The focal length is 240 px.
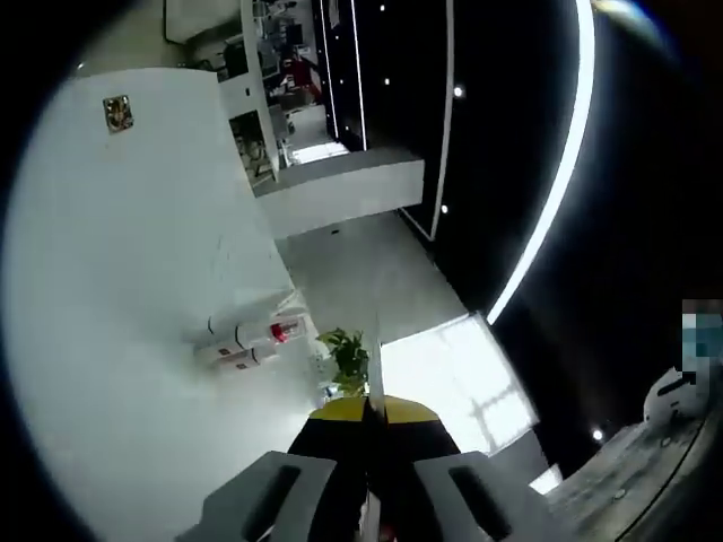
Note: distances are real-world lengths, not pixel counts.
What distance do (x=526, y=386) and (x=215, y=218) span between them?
314.2 cm

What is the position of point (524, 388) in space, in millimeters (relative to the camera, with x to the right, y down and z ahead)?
(1778, 1206, 2174)

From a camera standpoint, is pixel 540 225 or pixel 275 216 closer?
pixel 540 225

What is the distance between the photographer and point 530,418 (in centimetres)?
198.4

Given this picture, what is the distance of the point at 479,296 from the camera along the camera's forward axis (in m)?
2.978

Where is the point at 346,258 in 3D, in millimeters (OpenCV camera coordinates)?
(-368, -391, 3380)

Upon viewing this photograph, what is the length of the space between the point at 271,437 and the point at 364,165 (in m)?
2.788

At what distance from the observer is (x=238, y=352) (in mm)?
298

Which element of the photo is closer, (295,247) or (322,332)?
(322,332)

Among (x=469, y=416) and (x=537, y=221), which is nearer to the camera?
(x=537, y=221)

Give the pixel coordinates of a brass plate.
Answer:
(118, 111)

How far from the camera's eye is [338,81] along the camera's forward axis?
4.230m

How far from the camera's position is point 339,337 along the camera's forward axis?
1.214 meters

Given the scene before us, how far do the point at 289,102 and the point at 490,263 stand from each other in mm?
3631

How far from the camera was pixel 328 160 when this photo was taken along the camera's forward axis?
2702 millimetres

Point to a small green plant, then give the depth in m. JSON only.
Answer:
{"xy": [343, 356], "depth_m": 1.130}

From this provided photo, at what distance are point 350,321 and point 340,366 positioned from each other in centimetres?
170.8

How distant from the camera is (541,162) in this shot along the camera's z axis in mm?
1502

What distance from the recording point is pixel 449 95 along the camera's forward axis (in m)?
1.726
